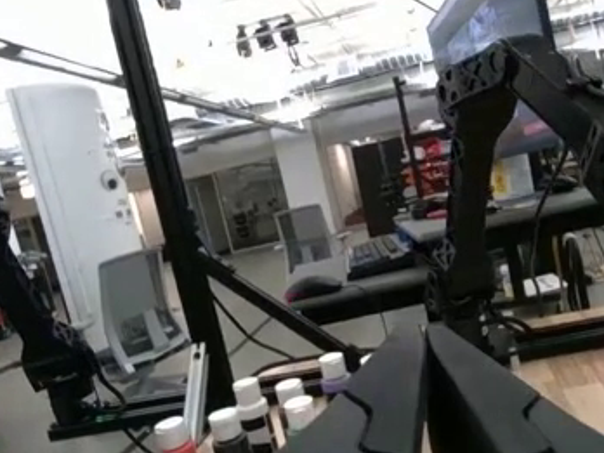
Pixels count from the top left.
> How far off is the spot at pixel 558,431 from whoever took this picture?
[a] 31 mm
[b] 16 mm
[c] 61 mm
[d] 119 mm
[c]
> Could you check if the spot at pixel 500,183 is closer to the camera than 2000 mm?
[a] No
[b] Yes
[b]
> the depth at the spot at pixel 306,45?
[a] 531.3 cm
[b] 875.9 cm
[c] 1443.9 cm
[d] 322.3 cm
[a]
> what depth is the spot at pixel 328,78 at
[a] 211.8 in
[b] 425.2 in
[a]
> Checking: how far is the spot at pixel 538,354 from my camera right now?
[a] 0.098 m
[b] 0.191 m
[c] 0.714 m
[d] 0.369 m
[c]
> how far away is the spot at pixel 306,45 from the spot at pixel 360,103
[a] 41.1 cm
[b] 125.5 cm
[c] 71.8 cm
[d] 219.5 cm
[c]
